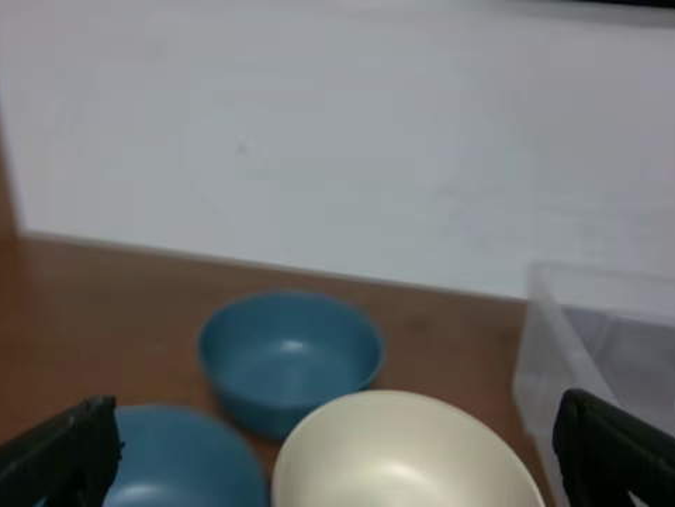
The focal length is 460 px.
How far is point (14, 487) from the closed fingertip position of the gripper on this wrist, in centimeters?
5.4

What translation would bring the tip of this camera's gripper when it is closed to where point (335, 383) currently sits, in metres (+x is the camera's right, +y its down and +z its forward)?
(0.001, 0.095, 0.359)

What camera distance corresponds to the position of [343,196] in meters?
0.614

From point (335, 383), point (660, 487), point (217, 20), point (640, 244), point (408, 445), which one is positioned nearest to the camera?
point (660, 487)

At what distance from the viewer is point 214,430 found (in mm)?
310

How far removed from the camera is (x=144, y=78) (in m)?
0.579

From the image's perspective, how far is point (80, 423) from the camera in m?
0.080

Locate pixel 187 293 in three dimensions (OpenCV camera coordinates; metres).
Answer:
(-0.192, 0.051, 0.581)

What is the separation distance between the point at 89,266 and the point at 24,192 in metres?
0.175

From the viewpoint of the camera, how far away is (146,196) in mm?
650

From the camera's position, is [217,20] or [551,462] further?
[217,20]

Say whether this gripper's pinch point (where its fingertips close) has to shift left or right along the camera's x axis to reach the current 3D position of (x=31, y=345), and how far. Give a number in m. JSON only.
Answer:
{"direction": "left", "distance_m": 0.313}

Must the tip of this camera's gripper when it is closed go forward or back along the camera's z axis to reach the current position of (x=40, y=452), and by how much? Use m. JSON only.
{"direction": "back", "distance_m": 0.026}

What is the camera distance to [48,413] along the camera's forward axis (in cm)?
38.4

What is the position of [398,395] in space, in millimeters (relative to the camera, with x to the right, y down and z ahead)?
(47, 110, 357)

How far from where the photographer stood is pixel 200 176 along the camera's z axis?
62.7 centimetres

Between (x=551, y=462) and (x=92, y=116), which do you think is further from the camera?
(x=92, y=116)

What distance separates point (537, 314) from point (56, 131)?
0.648 metres

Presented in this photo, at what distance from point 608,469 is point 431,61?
1.729ft

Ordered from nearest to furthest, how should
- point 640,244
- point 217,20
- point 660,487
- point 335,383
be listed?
point 660,487
point 335,383
point 217,20
point 640,244

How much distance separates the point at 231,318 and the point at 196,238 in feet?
0.819

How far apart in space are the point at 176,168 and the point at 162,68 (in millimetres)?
129

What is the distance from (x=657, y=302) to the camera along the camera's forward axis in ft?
1.431

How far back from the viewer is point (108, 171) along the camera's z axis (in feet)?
2.101

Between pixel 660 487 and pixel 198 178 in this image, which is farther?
pixel 198 178

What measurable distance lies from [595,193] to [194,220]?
21.11 inches

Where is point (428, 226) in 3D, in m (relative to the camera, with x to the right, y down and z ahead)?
(0.121, -0.037, 0.618)
